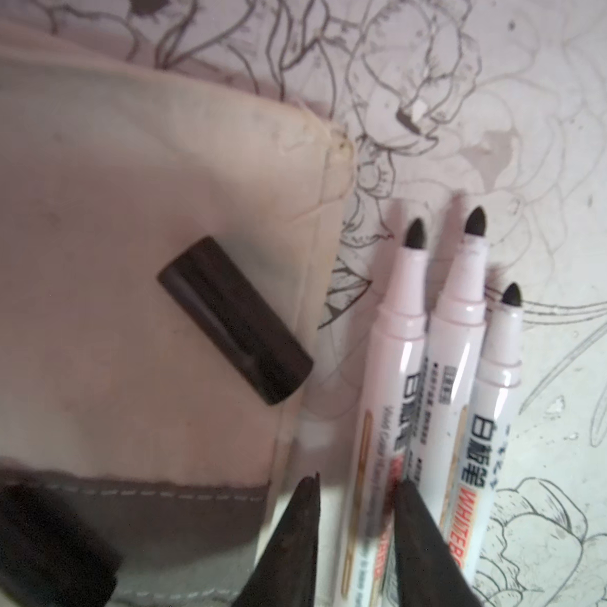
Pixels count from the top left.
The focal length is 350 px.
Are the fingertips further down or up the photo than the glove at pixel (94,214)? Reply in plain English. In the photo, the fingertips appear further down.
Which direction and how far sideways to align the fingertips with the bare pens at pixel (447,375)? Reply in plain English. Approximately 0.9 inches right.
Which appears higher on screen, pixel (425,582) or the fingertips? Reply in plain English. The fingertips are higher in the 2D image.
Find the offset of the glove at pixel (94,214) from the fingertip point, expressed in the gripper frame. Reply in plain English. 2.0 inches left, 2.8 inches up and 0.3 inches forward in the hand's frame.
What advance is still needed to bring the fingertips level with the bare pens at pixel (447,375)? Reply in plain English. 0.3 inches more.
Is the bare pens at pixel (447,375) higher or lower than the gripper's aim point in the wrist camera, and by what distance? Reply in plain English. About 1.3 inches up.
